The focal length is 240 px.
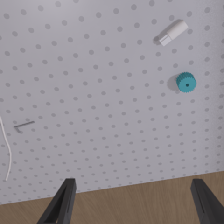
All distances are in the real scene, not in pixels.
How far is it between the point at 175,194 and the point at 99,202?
67.8 centimetres

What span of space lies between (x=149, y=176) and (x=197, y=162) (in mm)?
113

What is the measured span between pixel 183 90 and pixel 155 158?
180mm

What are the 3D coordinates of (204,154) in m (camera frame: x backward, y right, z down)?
(-0.493, 0.196, 0.090)

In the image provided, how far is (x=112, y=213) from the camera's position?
7.250ft

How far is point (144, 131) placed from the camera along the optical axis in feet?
1.502

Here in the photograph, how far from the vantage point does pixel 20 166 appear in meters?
0.518

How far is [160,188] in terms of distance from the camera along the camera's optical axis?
6.515ft

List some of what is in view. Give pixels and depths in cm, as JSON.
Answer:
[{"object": "plug", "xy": [173, 33], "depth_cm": 33.2}, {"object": "hex key", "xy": [22, 125], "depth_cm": 44.6}, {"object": "gear", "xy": [186, 82], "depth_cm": 37.2}]

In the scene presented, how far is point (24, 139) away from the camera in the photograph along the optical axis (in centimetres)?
47.3

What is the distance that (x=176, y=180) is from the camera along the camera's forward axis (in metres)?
1.924

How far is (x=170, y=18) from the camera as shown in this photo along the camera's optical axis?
33.3 centimetres

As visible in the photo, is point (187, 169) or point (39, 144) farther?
point (187, 169)

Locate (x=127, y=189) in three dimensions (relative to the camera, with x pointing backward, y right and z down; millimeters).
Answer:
(-1995, 133, 654)

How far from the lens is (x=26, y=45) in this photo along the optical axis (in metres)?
0.361

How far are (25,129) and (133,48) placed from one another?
10.14 inches
